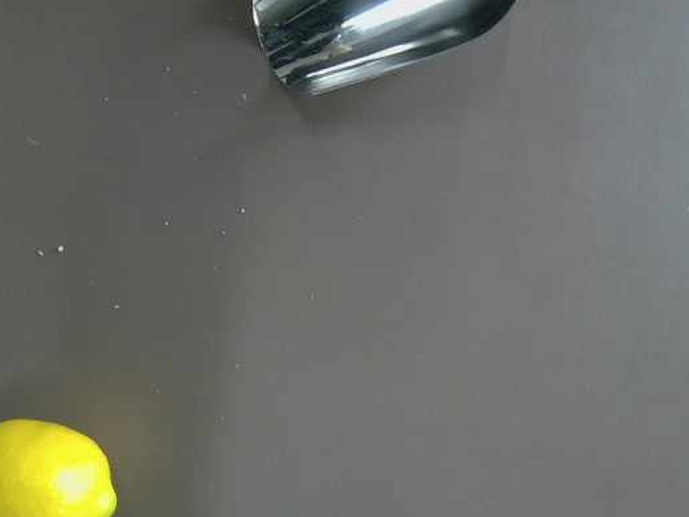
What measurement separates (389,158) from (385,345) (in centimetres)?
10.6

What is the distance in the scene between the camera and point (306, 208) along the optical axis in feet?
1.124

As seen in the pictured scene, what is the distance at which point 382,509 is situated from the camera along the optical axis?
35.3cm

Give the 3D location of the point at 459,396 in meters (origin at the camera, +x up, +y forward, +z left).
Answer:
(-0.078, 0.349, -0.066)

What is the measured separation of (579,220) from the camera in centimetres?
34.2

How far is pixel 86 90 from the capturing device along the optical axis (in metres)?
0.339

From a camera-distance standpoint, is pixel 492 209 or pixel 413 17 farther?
pixel 492 209

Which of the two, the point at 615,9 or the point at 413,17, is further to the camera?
the point at 615,9

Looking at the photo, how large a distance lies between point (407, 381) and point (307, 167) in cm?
13.4

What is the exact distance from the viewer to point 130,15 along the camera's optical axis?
1.104 ft

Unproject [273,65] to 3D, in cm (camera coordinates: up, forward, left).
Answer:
(10.5, 33.2, 3.9)

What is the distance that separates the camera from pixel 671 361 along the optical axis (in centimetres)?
34.7

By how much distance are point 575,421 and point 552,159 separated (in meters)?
0.150

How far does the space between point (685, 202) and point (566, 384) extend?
0.123 meters

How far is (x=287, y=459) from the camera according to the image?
35.2cm

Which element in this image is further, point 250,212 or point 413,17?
point 250,212

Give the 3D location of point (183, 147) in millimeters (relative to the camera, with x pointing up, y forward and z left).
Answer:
(62, 341, 89)

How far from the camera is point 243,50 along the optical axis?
1.107ft

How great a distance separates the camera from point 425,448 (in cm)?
35.1

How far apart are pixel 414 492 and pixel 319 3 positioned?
0.274 metres

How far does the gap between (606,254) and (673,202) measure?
0.158ft
